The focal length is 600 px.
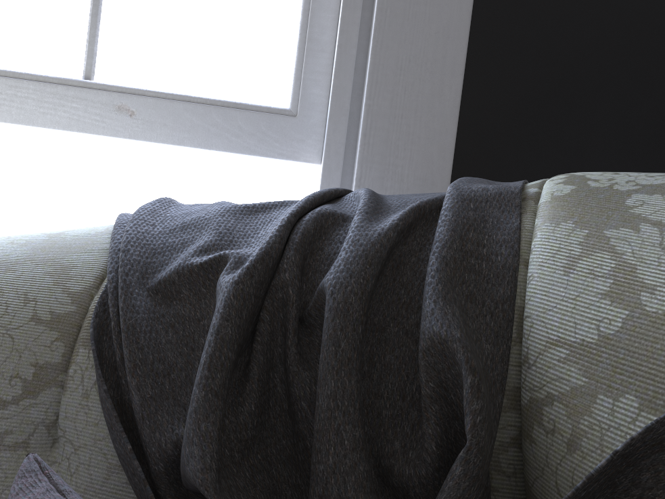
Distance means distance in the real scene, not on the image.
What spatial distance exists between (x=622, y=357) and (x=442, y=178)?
0.76 m

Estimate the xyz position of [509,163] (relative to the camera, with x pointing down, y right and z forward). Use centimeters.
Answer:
(-18, 37, 126)

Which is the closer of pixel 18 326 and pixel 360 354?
pixel 360 354

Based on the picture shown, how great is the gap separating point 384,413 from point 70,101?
966 mm

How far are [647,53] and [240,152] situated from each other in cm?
88

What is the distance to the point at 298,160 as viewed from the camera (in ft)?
3.87

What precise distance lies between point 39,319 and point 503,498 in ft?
1.43

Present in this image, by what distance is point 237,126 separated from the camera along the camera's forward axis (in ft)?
3.84

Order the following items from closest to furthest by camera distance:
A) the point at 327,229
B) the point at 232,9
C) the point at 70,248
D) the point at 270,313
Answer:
the point at 270,313 < the point at 327,229 < the point at 70,248 < the point at 232,9

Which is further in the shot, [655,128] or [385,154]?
[655,128]

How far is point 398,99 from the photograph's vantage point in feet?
3.63

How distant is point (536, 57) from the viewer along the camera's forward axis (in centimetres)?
126

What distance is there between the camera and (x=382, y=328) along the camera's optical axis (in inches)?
19.2

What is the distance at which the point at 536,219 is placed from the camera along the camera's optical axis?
0.50m

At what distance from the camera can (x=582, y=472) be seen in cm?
38

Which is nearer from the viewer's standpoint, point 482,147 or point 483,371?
point 483,371

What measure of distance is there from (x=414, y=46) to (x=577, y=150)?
44cm

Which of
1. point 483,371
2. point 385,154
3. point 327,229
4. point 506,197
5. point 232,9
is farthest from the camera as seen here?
point 232,9

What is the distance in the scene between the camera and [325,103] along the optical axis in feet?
3.87

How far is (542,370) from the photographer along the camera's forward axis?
1.37 ft

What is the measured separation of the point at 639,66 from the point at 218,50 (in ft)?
2.89

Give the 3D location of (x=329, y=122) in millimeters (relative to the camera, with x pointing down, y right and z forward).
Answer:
(-237, -5, 1128)

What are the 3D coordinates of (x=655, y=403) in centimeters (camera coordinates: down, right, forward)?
(9, 19, 36)
